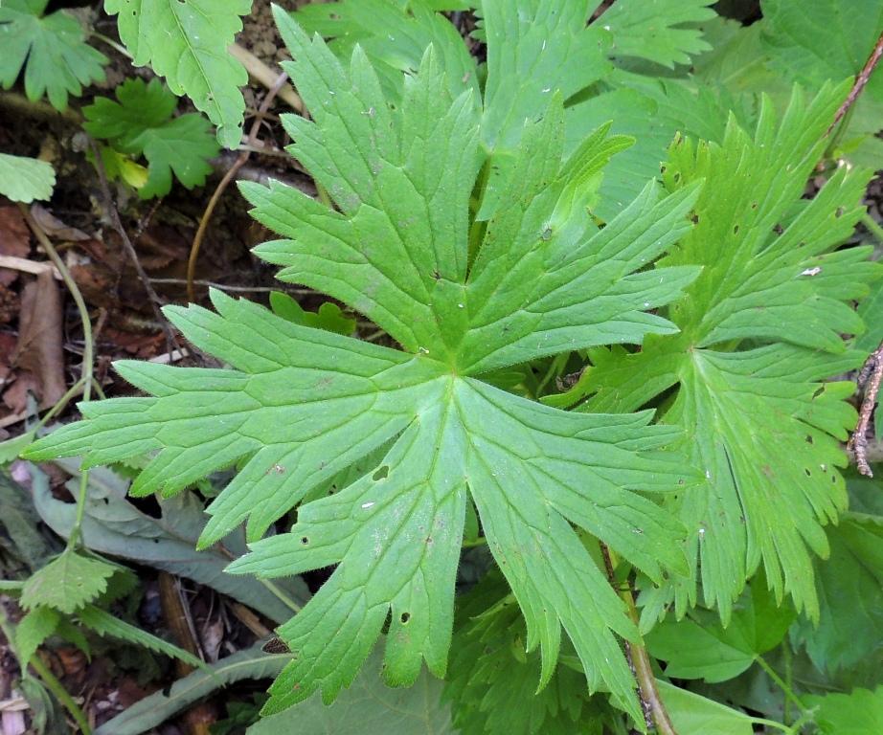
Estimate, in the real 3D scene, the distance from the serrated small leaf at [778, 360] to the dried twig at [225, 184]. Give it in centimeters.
14.9cm

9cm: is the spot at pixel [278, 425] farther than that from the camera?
yes

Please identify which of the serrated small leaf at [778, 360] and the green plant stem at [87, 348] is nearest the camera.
the serrated small leaf

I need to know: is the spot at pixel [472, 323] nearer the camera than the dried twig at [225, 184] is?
yes

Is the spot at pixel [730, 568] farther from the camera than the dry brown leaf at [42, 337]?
no

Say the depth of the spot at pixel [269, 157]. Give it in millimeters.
209mm

